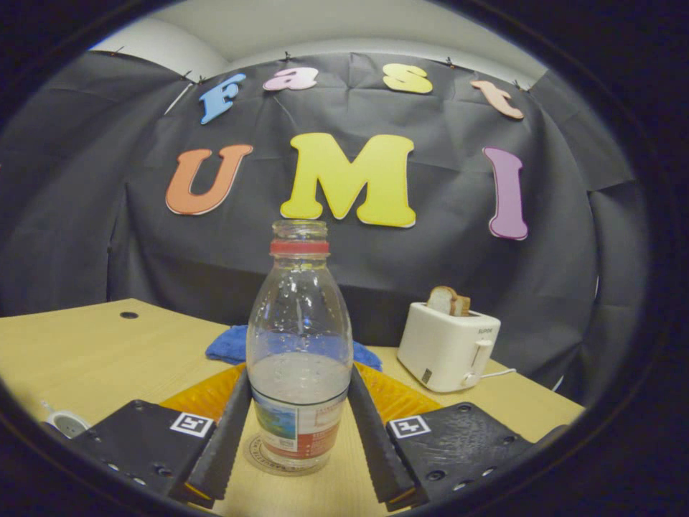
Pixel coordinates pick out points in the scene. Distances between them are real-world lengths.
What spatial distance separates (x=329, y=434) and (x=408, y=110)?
2.862 ft

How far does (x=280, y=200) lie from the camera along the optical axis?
60.4 centimetres

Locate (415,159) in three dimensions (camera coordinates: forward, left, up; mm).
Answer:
(576, -211, 315)

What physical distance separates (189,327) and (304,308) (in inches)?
21.91

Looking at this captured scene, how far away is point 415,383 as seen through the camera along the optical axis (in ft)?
1.220

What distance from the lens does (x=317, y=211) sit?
591 millimetres

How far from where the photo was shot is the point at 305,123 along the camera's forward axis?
625mm

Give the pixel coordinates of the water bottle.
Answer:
(300,359)

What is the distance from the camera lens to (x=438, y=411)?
6.9 cm

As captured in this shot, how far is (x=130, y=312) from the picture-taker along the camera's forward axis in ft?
1.422

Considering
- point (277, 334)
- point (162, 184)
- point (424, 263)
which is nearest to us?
point (277, 334)

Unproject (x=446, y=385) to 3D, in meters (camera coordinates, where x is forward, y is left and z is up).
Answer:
(0.316, -0.192, -0.243)

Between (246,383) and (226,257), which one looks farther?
(226,257)

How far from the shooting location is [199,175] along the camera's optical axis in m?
0.648

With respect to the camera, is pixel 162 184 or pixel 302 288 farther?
pixel 162 184

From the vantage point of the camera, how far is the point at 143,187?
659mm

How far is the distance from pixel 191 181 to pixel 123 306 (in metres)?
0.555

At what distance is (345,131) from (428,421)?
2.445 feet

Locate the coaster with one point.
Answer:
[263, 459]
